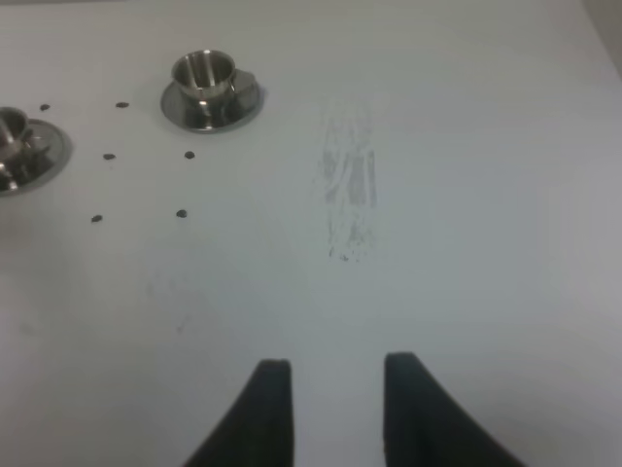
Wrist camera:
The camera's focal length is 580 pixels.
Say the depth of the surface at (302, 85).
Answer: 22.9 inches
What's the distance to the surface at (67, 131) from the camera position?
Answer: 21.6 inches
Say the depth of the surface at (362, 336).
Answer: 15.5 inches
